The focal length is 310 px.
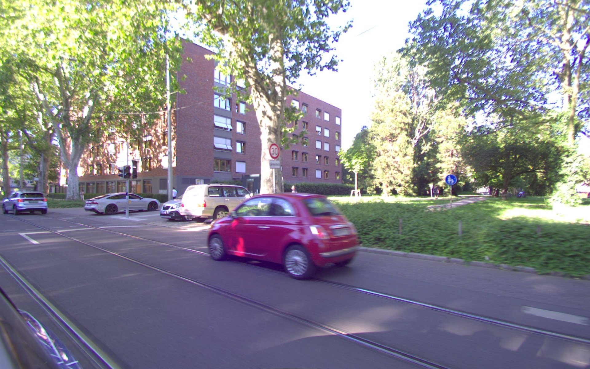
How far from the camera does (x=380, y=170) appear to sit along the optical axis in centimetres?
4028

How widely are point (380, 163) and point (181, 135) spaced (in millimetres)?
26069

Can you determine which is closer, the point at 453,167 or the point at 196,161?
the point at 196,161

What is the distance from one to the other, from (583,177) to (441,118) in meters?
26.2

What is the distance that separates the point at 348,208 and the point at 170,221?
41.2 feet

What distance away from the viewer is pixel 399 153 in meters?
39.8

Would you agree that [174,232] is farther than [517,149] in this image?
No

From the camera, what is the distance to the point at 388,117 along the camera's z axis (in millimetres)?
39904

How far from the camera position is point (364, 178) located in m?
41.8

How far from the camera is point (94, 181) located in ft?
177

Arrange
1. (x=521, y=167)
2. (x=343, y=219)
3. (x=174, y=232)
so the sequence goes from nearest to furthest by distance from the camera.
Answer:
(x=343, y=219)
(x=174, y=232)
(x=521, y=167)

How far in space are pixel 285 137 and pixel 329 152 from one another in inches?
2155

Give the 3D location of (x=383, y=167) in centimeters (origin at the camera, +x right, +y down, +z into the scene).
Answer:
(1311, -217, 4318)

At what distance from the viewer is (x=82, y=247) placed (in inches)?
314

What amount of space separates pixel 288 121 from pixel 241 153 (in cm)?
3376

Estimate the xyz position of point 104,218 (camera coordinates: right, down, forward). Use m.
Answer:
(-11.31, 2.04, 18.62)

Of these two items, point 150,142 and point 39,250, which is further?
point 150,142

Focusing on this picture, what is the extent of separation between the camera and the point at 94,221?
15719 millimetres

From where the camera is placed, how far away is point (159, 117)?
3502cm

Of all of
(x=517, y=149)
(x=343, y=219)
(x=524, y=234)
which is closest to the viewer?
(x=343, y=219)

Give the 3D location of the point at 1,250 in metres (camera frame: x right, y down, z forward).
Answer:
(-7.47, 1.68, 7.91)

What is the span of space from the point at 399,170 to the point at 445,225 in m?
35.2

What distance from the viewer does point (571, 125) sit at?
2180 centimetres
